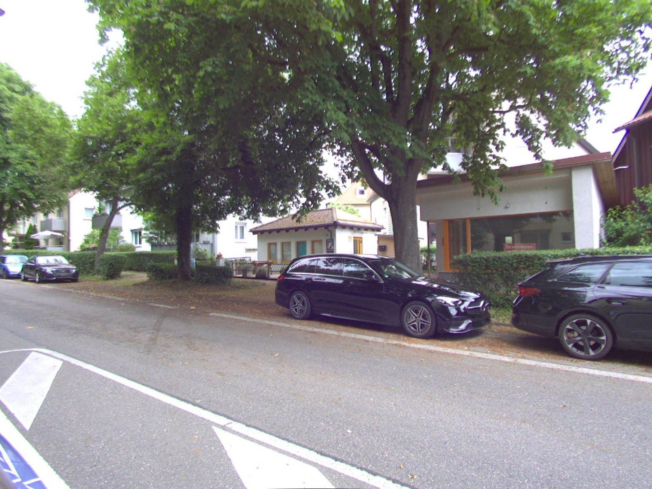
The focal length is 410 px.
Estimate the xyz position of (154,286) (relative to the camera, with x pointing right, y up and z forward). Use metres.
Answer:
(-7.29, -1.74, 17.21)

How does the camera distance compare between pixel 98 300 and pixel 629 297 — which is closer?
pixel 629 297

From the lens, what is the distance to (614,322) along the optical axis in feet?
18.0

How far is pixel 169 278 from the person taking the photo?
17930 mm

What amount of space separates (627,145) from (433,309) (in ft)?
41.9

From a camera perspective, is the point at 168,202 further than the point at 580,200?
Yes

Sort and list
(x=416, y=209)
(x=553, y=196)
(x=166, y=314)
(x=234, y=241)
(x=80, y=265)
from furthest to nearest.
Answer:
(x=234, y=241) > (x=80, y=265) > (x=553, y=196) > (x=416, y=209) > (x=166, y=314)

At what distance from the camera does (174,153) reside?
13277mm

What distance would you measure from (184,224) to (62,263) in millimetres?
9294

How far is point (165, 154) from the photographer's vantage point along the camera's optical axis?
12.6 m

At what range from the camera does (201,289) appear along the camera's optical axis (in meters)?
15.5

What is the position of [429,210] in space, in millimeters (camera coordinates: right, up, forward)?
(3978, 1291, 15679)

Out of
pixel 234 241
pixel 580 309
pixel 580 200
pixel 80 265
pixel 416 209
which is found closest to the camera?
pixel 580 309

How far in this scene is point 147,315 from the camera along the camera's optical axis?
31.6 ft

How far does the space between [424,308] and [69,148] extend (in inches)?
648

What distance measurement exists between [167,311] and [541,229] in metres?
15.4

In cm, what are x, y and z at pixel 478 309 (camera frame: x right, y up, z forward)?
(261, -108, 701)

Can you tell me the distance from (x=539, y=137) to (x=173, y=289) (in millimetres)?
13554

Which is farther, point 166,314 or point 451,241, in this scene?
point 451,241

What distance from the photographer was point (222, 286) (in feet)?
51.5

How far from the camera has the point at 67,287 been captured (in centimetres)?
1825

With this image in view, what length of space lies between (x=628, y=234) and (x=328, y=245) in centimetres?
1280

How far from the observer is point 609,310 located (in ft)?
17.9
